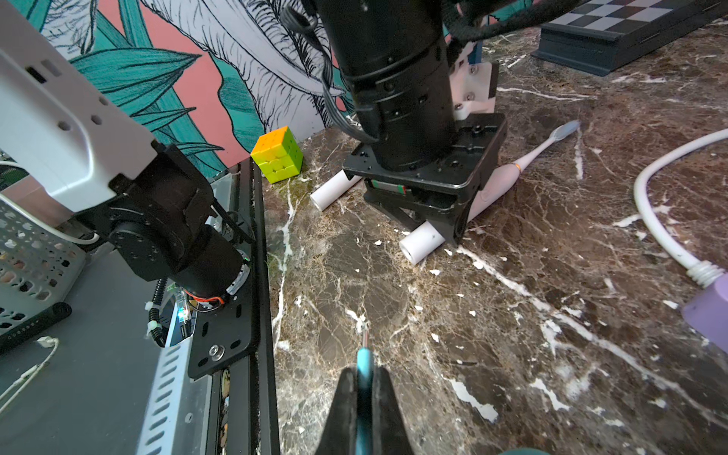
Prompt: What's the camera depth reading for the teal charging plug at (363, 360) (cm)? Round it.
Response: 9 centimeters.

Prompt: What's the camera depth reading for the point at (407, 297) (cm)? Round it.
Response: 22 centimeters.

Prompt: What's the camera depth reading for the point at (305, 263) (cm)? Round it.
Response: 29 centimeters.

Prompt: What's the camera depth reading for the point at (323, 20) (cm)? Round it.
Response: 12 centimeters.

Prompt: What's the camera depth reading for the point at (513, 320) (cm)? Round it.
Response: 18 centimeters.

Prompt: What's the camera depth reading for the point at (622, 197) (cm)? Round it.
Response: 21 centimeters.

Prompt: What's farther from the viewpoint: the point at (142, 156) or the point at (637, 76)?
Response: The point at (637, 76).

Prompt: Work out how far the teal charging plug at (363, 360) is from the point at (637, 76). (in cm) Round it.
Response: 43 centimeters.

